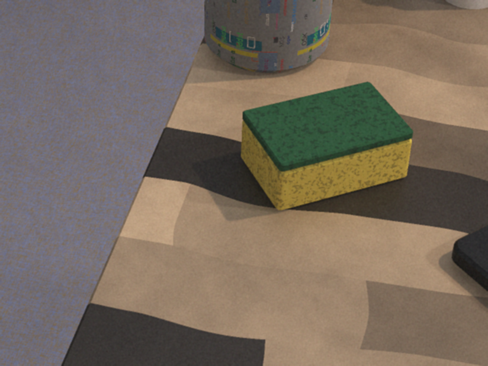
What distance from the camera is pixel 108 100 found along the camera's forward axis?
203.9cm

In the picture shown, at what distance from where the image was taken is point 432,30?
0.852 metres

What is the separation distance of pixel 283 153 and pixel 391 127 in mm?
71

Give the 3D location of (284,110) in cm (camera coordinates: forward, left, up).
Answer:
(70.9, -2.5, 4.4)

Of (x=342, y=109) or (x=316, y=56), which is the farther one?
(x=316, y=56)

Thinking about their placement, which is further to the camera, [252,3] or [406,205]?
[252,3]

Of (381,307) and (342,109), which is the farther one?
(342,109)

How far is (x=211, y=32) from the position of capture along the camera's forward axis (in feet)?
2.634

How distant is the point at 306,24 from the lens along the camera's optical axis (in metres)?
0.780

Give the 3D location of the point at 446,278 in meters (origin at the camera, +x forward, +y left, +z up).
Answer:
(0.652, -0.113, -0.054)

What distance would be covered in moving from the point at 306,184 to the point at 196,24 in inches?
62.42

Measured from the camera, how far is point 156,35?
86.75 inches

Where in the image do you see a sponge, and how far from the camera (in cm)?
(325,145), 68.3 cm

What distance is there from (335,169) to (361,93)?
2.50 inches

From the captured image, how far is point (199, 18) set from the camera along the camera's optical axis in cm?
225.3

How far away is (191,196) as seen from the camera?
2.299 ft

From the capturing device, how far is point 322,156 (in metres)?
0.677

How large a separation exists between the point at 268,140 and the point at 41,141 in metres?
1.308
